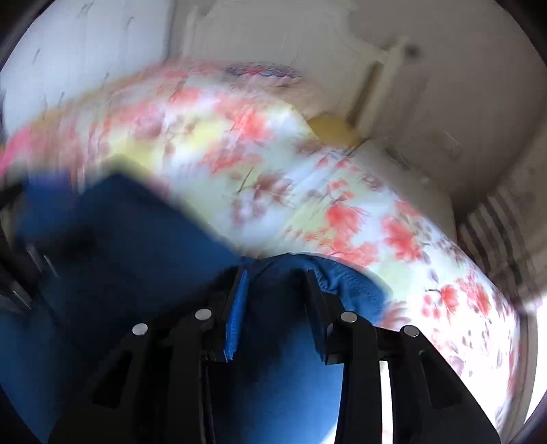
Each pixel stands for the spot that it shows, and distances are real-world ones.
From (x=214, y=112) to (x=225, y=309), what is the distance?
0.313 m

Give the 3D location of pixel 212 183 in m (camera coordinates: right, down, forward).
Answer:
(-0.073, -0.050, 0.233)

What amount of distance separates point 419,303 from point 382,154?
802 millimetres

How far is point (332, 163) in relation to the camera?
0.322 m

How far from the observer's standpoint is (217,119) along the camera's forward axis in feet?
0.942

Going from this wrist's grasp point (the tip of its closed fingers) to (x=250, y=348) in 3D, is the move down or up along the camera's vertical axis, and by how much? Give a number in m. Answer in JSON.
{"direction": "down", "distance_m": 0.022}

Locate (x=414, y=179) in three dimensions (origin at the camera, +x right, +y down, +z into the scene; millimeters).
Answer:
(599, -205, 747)

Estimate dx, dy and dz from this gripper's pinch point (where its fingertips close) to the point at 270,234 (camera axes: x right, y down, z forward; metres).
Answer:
(-0.006, -0.029, 0.077)

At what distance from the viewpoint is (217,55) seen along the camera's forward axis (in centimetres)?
104.8

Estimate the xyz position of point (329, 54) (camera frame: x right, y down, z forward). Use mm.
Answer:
(259, -831, 737)

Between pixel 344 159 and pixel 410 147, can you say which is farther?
pixel 410 147

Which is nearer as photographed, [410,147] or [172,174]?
[172,174]

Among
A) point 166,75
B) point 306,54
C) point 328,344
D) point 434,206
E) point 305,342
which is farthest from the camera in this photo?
point 306,54

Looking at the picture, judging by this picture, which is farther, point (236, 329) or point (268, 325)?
point (268, 325)

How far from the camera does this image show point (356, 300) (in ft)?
0.397

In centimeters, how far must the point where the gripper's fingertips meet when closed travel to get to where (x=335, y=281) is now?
3.8

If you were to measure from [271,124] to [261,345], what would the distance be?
1.147 feet

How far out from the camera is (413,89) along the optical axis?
63.8cm

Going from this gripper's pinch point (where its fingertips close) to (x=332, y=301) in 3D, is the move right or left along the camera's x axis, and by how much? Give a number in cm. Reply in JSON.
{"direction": "right", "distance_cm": 2.4}

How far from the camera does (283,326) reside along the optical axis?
9.6 centimetres

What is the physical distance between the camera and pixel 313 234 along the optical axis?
0.718ft

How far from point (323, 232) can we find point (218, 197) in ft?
0.394

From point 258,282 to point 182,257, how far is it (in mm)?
47

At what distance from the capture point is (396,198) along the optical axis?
312mm

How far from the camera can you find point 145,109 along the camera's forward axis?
9.09 inches

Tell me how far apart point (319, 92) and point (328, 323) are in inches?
42.62

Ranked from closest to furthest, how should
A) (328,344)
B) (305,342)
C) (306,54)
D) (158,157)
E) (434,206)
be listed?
(328,344) → (305,342) → (158,157) → (434,206) → (306,54)
